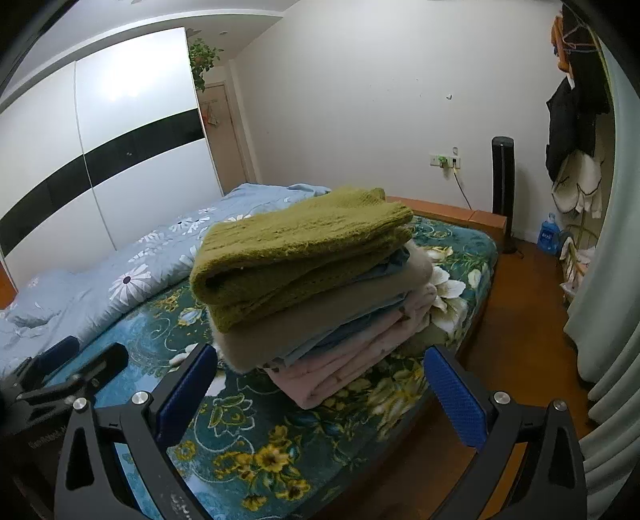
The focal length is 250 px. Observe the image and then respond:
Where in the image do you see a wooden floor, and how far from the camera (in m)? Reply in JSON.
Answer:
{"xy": [516, 320], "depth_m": 0.836}

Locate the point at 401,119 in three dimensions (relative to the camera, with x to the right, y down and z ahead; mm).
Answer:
(649, -1222, 1577)

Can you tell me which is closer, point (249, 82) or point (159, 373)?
point (159, 373)

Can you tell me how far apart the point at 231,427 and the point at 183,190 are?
1.951 m

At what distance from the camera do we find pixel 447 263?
51.0 centimetres

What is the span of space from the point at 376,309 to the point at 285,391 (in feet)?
0.582

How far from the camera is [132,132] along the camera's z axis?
4.049 feet

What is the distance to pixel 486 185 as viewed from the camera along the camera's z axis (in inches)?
54.06

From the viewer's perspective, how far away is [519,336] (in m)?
0.765

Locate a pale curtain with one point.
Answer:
(616, 300)

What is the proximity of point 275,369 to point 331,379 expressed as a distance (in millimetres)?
81

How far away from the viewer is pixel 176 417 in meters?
0.068

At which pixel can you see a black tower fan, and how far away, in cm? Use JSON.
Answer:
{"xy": [503, 192], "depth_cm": 108.9}

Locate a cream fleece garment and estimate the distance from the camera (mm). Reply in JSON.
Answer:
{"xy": [320, 316], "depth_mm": 286}

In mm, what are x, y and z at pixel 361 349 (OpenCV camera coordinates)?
(63, 109, 345)

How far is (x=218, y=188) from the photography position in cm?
192.1

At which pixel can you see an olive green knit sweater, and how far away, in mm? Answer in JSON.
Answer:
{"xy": [304, 244], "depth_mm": 233}

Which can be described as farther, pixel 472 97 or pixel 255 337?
pixel 472 97

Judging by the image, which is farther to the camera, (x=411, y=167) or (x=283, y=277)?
(x=411, y=167)

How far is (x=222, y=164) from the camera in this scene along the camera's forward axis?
10.543 feet

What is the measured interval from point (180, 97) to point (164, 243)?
1.482 meters

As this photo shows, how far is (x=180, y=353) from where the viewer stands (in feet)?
1.455
